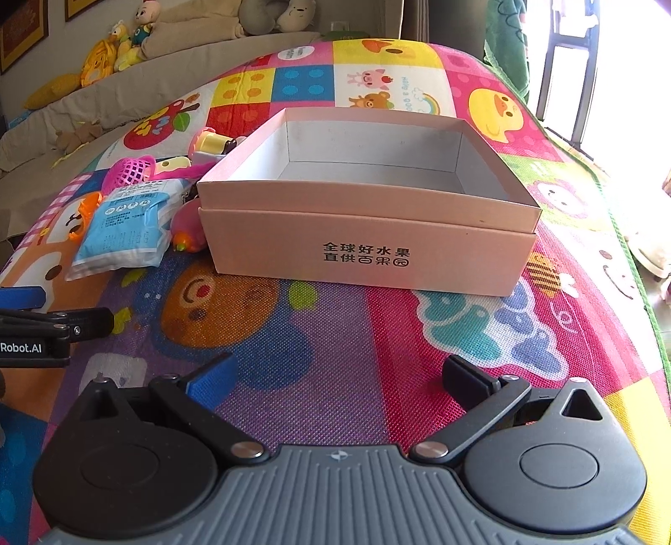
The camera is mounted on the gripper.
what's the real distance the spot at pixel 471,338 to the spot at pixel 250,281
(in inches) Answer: They're about 5.6 inches apart.
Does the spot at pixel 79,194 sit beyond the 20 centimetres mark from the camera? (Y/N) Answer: Y
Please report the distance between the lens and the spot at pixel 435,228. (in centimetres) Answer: Around 16.2 centimetres.
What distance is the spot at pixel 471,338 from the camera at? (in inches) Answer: Depth: 6.6 inches.
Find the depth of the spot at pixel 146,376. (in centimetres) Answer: Roughly 14.5 centimetres from the viewpoint.
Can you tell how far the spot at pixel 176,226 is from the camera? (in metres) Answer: Maybe 0.202 metres.
